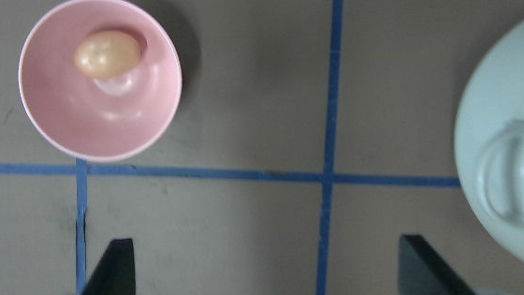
Quick one: lateral offset from the jaws to the egg? [inches] Just the number. Use signs: + is right.
Answer:
-4.7
After a 19 inches push forward along its pointing axis, is the end effector still shy of the egg? Yes or no?
Answer:
No.
Would the jaws have to travel up or down in the wrist-cam image to be aimed directly at the egg?
Answer:
up
